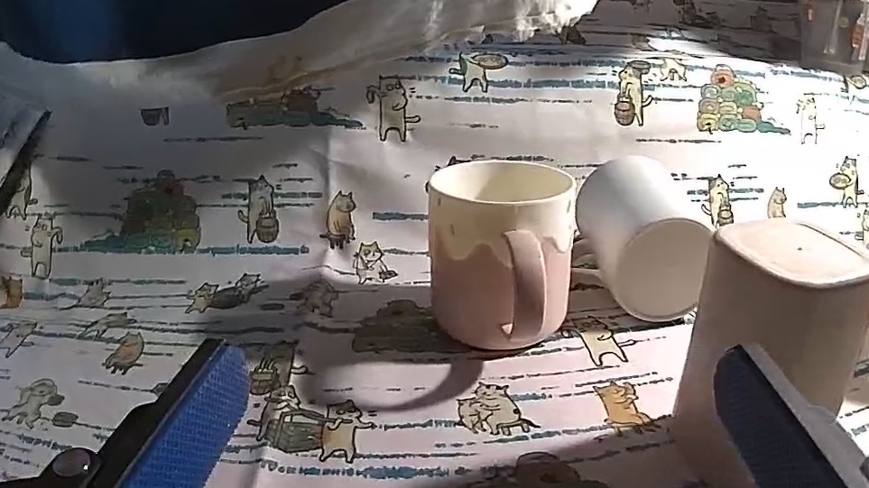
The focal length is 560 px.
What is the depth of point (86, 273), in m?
0.367
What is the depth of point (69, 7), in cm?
29.6
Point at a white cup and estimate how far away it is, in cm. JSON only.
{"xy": [642, 236], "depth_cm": 30.7}
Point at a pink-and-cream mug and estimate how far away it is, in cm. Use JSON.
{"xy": [501, 254], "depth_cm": 27.3}
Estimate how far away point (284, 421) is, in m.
0.235
